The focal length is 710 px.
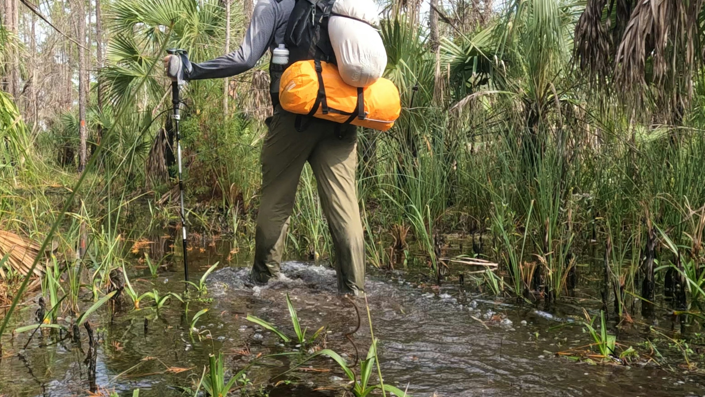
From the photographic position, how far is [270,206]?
481cm

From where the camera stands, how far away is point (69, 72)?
29.5 meters

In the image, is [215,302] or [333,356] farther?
[215,302]

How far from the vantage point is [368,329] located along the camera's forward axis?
4067 millimetres

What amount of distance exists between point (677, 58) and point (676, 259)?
1246 millimetres

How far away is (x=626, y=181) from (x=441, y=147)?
1564 millimetres

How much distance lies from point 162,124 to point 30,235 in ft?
14.5

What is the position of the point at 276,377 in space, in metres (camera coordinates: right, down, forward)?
(-0.33, 0.77, 3.05)

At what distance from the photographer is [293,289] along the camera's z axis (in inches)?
196

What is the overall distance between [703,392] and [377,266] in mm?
3223

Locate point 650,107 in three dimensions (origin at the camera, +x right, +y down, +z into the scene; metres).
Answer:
(1.95, -0.60, 4.75)

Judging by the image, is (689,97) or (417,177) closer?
(689,97)

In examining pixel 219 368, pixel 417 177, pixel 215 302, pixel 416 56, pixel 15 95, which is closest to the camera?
pixel 219 368

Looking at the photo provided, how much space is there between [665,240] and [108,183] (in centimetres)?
286

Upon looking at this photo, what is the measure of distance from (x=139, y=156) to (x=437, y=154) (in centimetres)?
433

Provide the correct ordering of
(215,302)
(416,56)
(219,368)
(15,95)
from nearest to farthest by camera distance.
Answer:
(219,368) < (215,302) < (416,56) < (15,95)

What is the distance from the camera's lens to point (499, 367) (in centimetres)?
323

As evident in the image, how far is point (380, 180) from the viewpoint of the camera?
21.6 feet

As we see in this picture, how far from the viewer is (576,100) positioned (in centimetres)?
576

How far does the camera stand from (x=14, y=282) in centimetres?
451

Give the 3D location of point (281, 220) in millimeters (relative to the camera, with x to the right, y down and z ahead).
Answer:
(-495, 151, 4862)

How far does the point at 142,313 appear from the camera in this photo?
4170mm

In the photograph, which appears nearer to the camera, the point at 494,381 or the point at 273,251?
the point at 494,381
